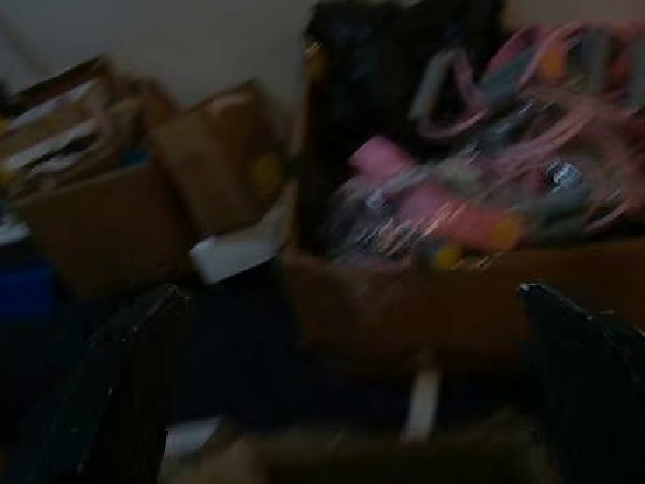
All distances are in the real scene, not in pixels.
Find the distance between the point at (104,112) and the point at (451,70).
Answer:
About 57.1 cm, straight-line.
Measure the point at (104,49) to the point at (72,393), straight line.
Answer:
Roughly 110.0 cm in a straight line.
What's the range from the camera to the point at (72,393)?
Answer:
Around 7.4 cm.
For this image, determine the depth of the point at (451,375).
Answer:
The depth is 88.3 cm.
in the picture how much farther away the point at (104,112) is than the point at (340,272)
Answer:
32.2 cm more distance.
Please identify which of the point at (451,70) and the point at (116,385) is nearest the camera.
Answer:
The point at (116,385), it seems.
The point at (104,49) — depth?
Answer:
I'd say 103.9 cm.
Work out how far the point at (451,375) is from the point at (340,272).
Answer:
My estimate is 35.9 cm.
